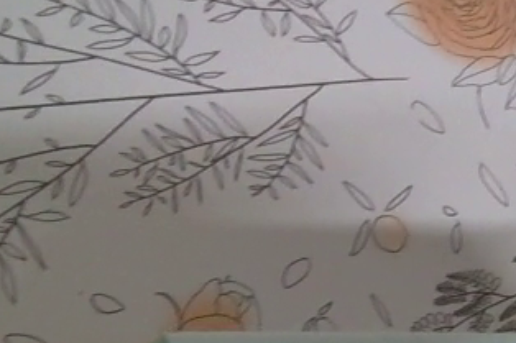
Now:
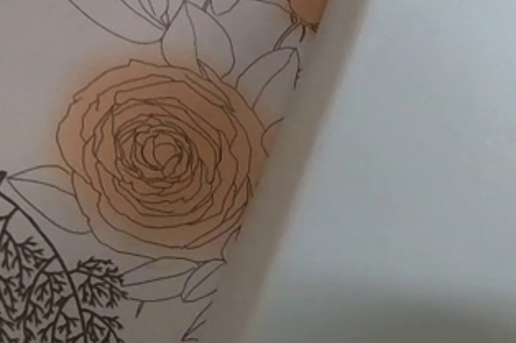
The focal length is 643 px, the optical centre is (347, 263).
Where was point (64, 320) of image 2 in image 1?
out of view
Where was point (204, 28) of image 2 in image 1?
out of view
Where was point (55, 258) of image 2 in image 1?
out of view
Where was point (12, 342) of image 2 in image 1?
out of view
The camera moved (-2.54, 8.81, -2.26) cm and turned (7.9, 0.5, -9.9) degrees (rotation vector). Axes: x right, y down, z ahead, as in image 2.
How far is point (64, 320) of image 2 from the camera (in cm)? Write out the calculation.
Same point in image 1: out of view, so can't triangulate
Depth by eye: about 10.9 cm
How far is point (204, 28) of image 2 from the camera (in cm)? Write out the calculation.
Same point in image 1: out of view, so can't triangulate
Depth by eye: about 13.5 cm
